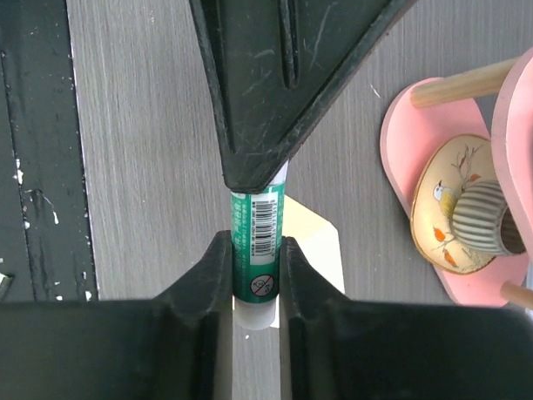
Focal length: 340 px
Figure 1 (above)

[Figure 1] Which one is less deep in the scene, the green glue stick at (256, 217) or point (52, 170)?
Closer: the green glue stick at (256, 217)

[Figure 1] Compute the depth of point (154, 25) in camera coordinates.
Point (154, 25) sits about 372 mm away.

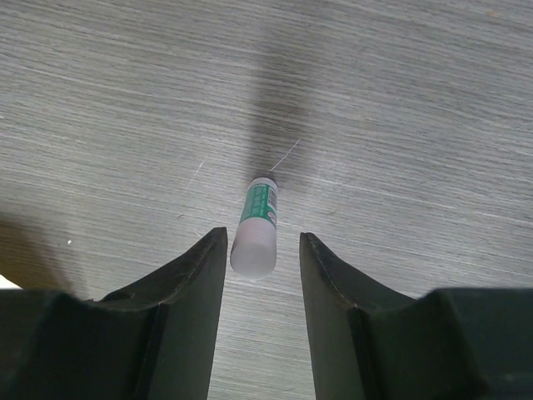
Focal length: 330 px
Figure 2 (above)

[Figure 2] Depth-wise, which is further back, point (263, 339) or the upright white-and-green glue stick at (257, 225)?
It would be point (263, 339).

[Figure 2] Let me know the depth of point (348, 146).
Around 200 mm.

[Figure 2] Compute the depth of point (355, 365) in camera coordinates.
That's 62 mm.

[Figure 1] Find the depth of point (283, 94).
98 mm or so.

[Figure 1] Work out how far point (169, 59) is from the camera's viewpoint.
Around 380 mm.

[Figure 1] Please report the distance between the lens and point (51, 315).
33 mm or so.

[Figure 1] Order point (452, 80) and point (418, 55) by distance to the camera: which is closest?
Point (452, 80), it seems.

